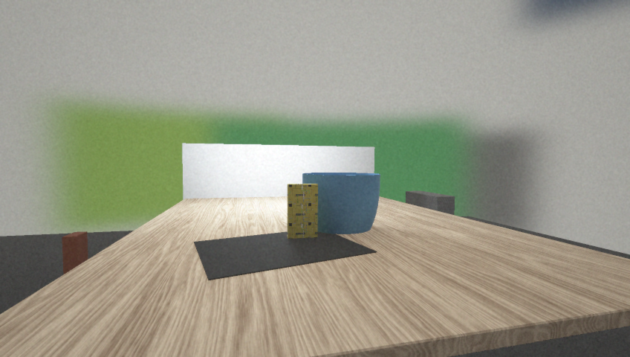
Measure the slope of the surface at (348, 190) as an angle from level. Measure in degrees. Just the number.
88
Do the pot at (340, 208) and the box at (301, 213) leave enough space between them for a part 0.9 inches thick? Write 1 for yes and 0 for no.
0
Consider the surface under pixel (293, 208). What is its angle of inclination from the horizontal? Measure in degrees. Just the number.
90
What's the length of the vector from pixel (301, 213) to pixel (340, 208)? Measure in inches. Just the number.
4.6
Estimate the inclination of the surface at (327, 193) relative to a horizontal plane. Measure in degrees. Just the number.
87
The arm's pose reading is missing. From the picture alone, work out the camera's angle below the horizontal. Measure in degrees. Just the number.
3
